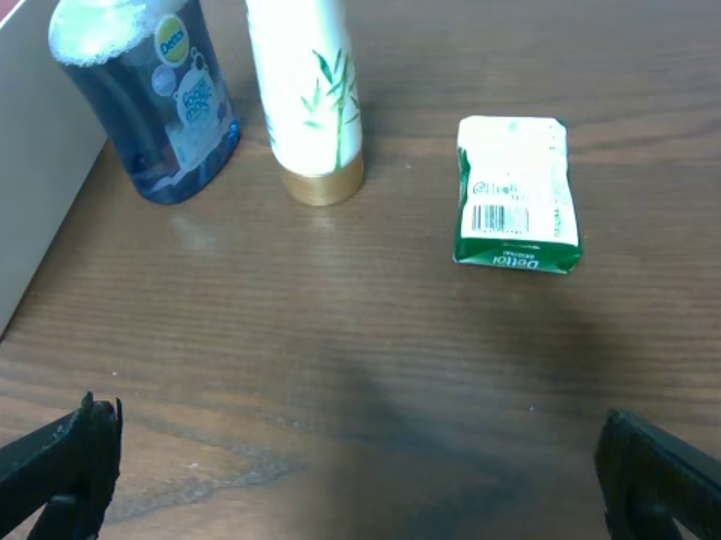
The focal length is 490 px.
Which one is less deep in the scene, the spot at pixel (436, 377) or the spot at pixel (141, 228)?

spot at pixel (436, 377)

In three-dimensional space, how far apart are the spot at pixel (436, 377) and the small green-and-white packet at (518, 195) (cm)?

9.5

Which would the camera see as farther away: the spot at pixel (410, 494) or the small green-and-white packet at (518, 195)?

small green-and-white packet at (518, 195)

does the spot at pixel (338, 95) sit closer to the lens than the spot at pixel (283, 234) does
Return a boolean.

True

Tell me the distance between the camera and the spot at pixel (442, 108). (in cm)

31.6

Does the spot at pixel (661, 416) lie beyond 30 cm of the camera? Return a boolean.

False

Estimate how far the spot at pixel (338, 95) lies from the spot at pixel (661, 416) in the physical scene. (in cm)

19.4

